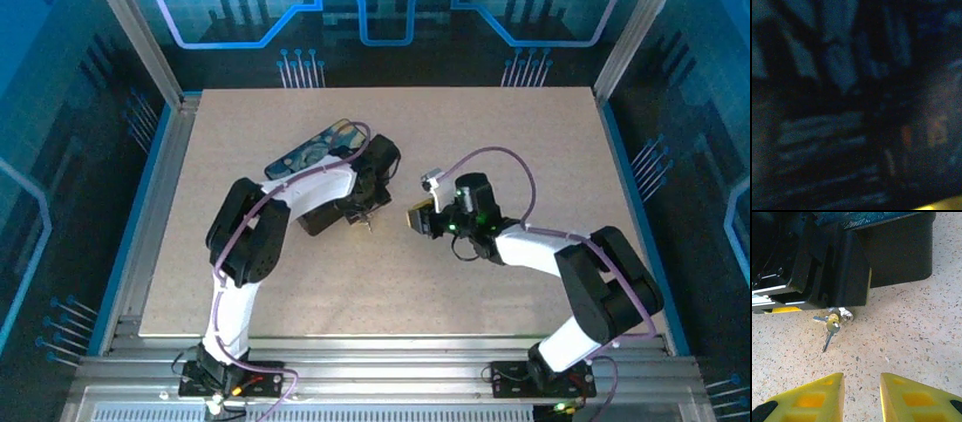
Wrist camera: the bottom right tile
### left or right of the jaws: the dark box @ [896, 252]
right

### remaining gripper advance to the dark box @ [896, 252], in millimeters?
102

